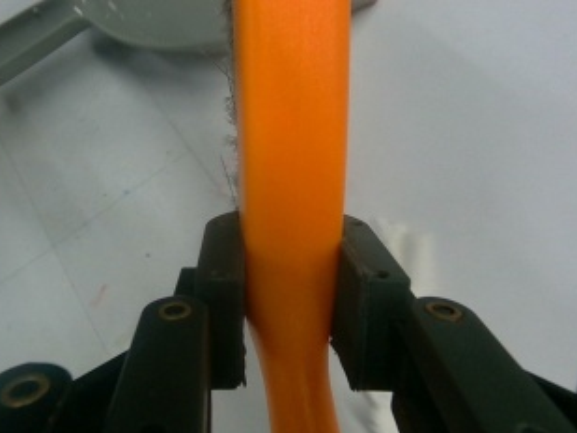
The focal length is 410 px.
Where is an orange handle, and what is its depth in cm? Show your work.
Location: (292, 187)
Opposite edges: (241, 223), (342, 223)
Span in the image = 342 - 241 = 101 px
Real span ≈ 2.2 cm
Depth = focal length × real span / span in the image = 410 × 2.2 / 101 = 8.9 cm
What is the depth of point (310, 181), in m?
0.084
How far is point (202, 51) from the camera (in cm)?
22.5
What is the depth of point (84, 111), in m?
0.244
